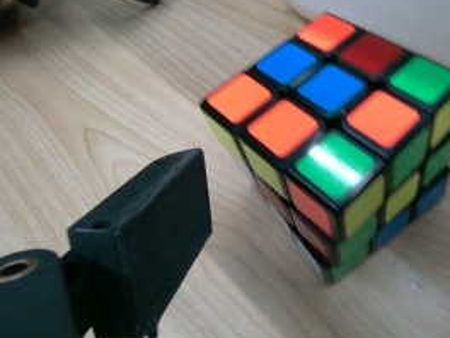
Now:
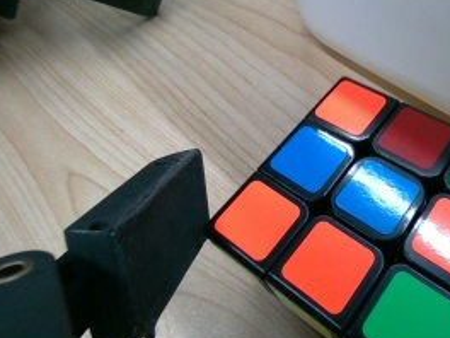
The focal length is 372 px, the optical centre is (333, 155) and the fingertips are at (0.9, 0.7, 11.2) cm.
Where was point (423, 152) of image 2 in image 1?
[374, 63]
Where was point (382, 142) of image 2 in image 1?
[344, 55]
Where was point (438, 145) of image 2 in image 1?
[387, 59]
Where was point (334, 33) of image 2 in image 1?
[310, 2]
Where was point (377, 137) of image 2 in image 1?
[341, 52]
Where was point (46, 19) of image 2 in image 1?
[63, 11]
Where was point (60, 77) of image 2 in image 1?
[76, 56]
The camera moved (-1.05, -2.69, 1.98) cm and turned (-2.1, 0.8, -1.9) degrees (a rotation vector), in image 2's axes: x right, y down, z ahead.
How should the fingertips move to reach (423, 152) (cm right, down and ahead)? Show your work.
Match in image 1: (374, 63)
Lens distortion: small
With the camera's turn undone = (374, 63) rotated by (2.1, -0.8, 1.9) degrees = (372, 50)
Shift in y = 50 − 152 = -102 px
Pixels from centre = 50 − 155 = -105 px
Depth = (focal length × move down − pixels from centre × move ahead) / shift = (372 × (-2.69) − (-105) × 1.98) / (-102) = (-1000.68 − (-207.9)) / (-102) = -792.78 / (-102) = 7.8 cm
Right of the camera = (x − centre x) × depth / focal length = (423 − 333) × 7.8 / 372 = 1.9 cm
Down from the camera = (y − centre y) × depth / focal length = (152 − 155) × 7.8 / 372 = -0.1 cm
From the fingertips = (right, down, depth) − fingertips = (1.9, -0.1, 7.8) − (0.9, 0.7, 11.2) = (1.0, -0.8, -3.4) cm
Between the fingers? maybe
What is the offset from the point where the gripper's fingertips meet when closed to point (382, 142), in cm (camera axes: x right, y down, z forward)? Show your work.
Match in image 1: (344, 55)
Lens distortion: small
With the camera's turn undone = (344, 55) rotated by (2.1, -0.8, 1.9) degrees = (342, 41)
Shift in y = 41 − 142 = -101 px
Pixels from centre = 41 − 155 = -114 px
Depth = (focal length × move down − pixels from centre × move ahead) / shift = (372 × (-2.69) − (-114) × 1.98) / (-101) = (-1000.68 − (-225.72)) / (-101) = -774.96 / (-101) = 7.7 cm
Right of the camera = (x − centre x) × depth / focal length = (382 − 333) × 7.7 / 372 = 1.0 cm
Down from the camera = (y − centre y) × depth / focal length = (142 − 155) × 7.7 / 372 = -0.3 cm
From the fingertips = (right, down, depth) − fingertips = (1.0, -0.3, 7.7) − (0.9, 0.7, 11.2) = (0.1, -1.0, -3.5) cm
Between the fingers? no
